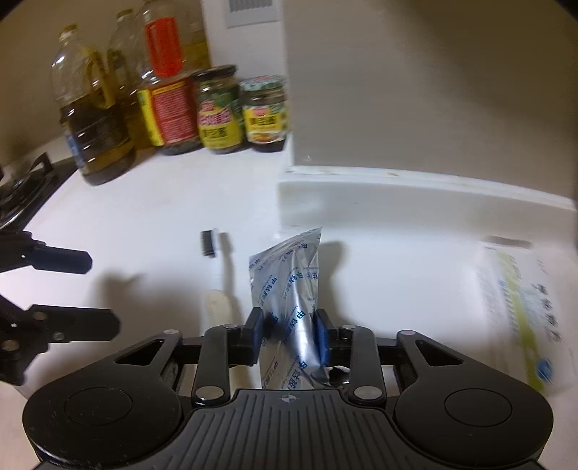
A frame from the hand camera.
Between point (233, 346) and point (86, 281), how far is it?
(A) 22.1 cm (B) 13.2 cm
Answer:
(A)
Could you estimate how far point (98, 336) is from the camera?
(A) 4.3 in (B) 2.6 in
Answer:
(A)
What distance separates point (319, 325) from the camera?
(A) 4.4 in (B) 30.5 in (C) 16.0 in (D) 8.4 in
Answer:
(A)
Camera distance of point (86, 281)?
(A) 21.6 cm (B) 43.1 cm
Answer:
(A)
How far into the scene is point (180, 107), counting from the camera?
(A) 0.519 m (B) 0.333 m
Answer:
(B)
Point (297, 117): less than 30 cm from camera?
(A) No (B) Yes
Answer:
(B)
